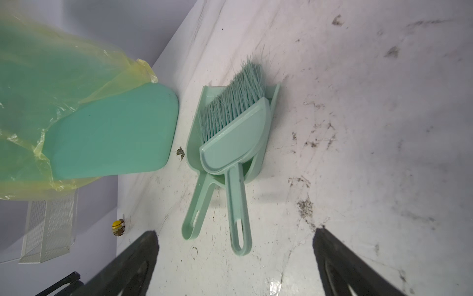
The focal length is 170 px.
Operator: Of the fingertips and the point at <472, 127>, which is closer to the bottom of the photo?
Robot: The fingertips.
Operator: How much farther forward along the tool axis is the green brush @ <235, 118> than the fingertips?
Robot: 135 millimeters.
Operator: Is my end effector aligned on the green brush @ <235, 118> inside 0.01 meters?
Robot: No.
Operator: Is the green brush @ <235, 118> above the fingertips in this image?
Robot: Yes.
